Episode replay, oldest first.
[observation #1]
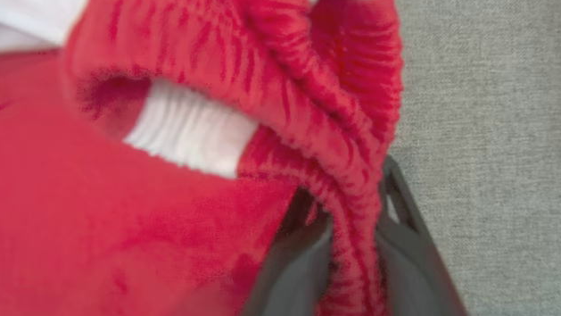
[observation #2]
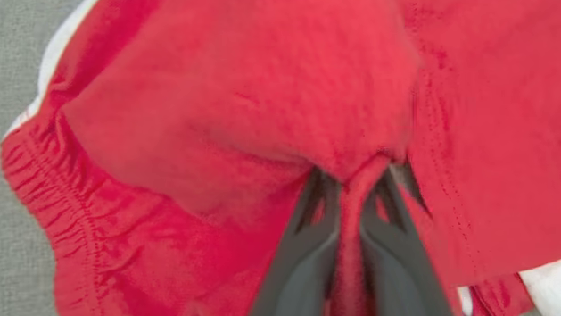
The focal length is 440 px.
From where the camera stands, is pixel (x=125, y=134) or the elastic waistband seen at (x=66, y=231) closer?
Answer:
Looking at pixel (x=125, y=134) and the elastic waistband seen at (x=66, y=231), the camera sits closer to pixel (x=125, y=134).
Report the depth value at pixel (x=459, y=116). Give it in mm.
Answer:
From where the picture was taken, pixel (x=459, y=116) is about 191 millimetres away.
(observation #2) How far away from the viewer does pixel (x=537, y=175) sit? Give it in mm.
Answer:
Pixel (x=537, y=175) sits 188 millimetres from the camera.
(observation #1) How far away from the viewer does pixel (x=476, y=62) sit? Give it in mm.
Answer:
From where the picture was taken, pixel (x=476, y=62) is about 150 millimetres away.
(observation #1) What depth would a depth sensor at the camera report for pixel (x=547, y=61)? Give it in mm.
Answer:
The depth at pixel (x=547, y=61) is 148 millimetres.
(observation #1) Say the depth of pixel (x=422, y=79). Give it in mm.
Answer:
The camera sees pixel (x=422, y=79) at a depth of 151 millimetres.
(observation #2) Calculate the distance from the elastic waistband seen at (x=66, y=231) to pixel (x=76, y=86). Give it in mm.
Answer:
The Euclidean distance from the elastic waistband seen at (x=66, y=231) to pixel (x=76, y=86) measures 51 millimetres.
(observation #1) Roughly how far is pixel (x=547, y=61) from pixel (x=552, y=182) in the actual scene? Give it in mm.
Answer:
In the real scene, pixel (x=547, y=61) and pixel (x=552, y=182) are separated by 44 millimetres, point to point.
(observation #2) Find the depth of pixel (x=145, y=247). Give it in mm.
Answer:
Looking through the camera, pixel (x=145, y=247) is about 161 millimetres away.
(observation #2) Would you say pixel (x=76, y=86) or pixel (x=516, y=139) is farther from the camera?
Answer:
Out of pixel (x=76, y=86) and pixel (x=516, y=139), the one further from the camera is pixel (x=516, y=139).
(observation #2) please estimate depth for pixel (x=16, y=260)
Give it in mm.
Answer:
By my estimate, pixel (x=16, y=260) is 209 millimetres from the camera.
